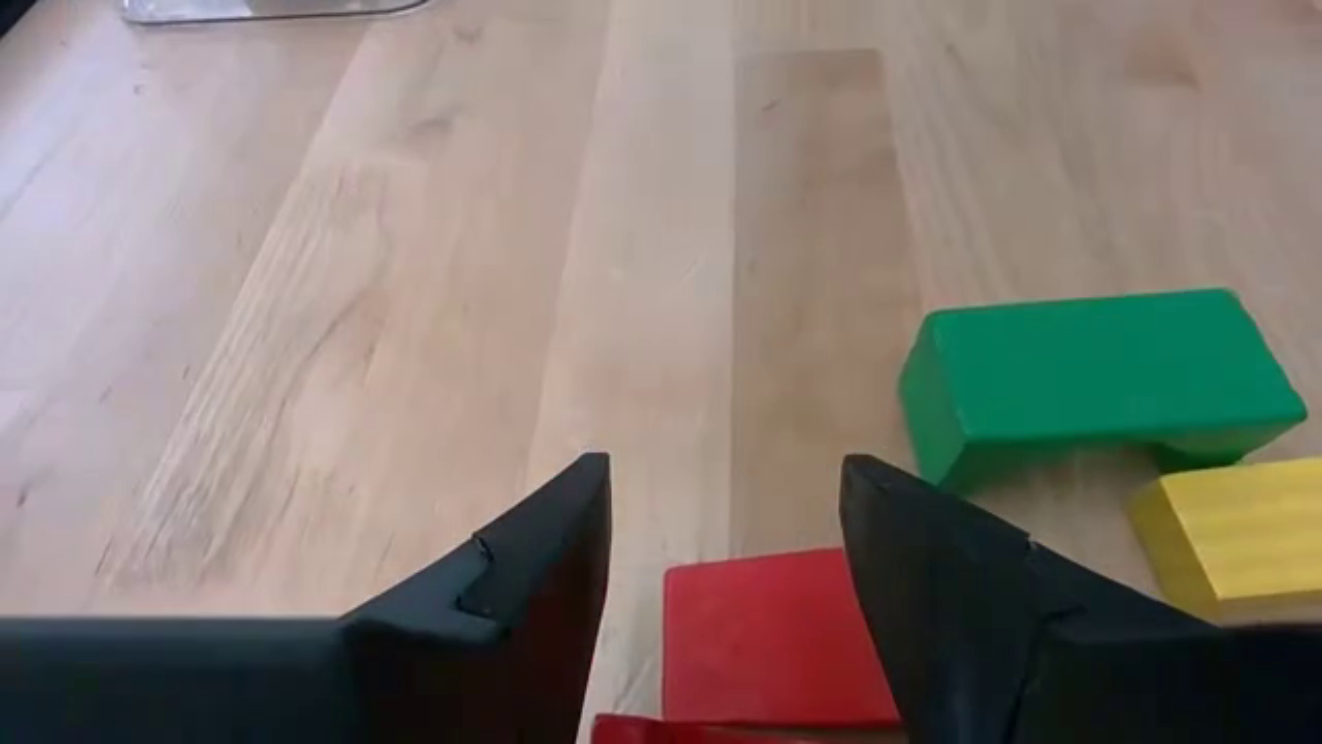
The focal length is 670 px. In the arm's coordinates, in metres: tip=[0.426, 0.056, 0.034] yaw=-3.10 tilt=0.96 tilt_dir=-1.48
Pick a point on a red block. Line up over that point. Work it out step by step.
Red block: at (775, 641)
Where the gripper would land: (729, 556)
Offset right in the image ≈ 0.007 m
Offset up in the image ≈ -0.017 m
Image right, in the arm's axes = (cos(yaw), sin(yaw)) = (cos(-3.10), sin(-3.10)) = (-0.999, -0.042)
Image up, in the arm's axes = (-sin(yaw), cos(yaw)) = (0.042, -0.999)
Move = offset right · image right + offset up · image up = 0.007 · (-0.999, -0.042) + (-0.017) · (0.042, -0.999) = (-0.008, 0.017) m
Goal = tip + move = (0.426, 0.056) + (-0.008, 0.017) = (0.418, 0.073) m
Length of the move = √((-0.008)² + 0.017²) = 0.019 m
Lined up before the move (within 0.02 m)? 0.019 < 0.02, so yes
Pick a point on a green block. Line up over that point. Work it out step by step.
Green block: at (1085, 383)
Where the gripper would land: (729, 556)
Offset right in the image ≈ 0.067 m
Offset up in the image ≈ 0.023 m
Image right, in the arm's axes = (cos(yaw), sin(yaw)) = (cos(-3.10), sin(-3.10)) = (-0.999, -0.042)
Image up, in the arm's axes = (-sin(yaw), cos(yaw)) = (0.042, -0.999)
Move = offset right · image right + offset up · image up = 0.067 · (-0.999, -0.042) + 0.023 · (0.042, -0.999) = (-0.066, -0.026) m
Goal = tip + move = (0.426, 0.056) + (-0.066, -0.026) = (0.360, 0.030) m
Length of the move = √((-0.066)² + (-0.026)²) = 0.071 m
Lined up before the move (within 0.02 m)? 0.071 ≥ 0.02, so no
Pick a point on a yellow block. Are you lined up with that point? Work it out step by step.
Yellow block: at (1230, 525)
Where the gripper would land: (729, 556)
Offset right in the image ≈ 0.092 m
Offset up in the image ≈ 0.001 m
Image right, in the arm's axes = (cos(yaw), sin(yaw)) = (cos(-3.10), sin(-3.10)) = (-0.999, -0.042)
Image up, in the arm's axes = (-sin(yaw), cos(yaw)) = (0.042, -0.999)
Move = offset right · image right + offset up · image up = 0.092 · (-0.999, -0.042) + 0.001 · (0.042, -0.999) = (-0.092, -0.005) m
Goal = tip + move = (0.426, 0.056) + (-0.092, -0.005) = (0.334, 0.051) m
Length of the move = √((-0.092)² + (-0.005)²) = 0.092 m
Lined up (within 0.02 m)? 0.092 ≥ 0.02, so no
